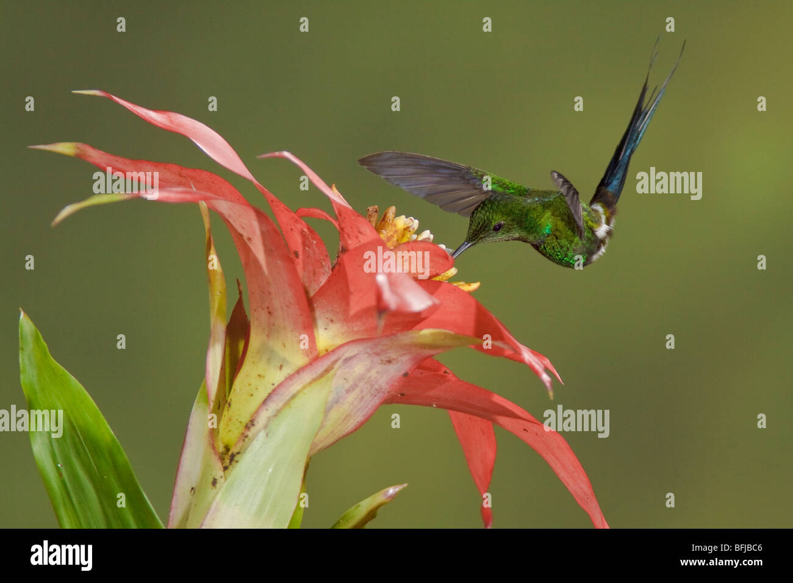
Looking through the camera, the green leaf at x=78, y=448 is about 14.8 inches away.
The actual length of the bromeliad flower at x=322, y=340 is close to 7.8 inches.
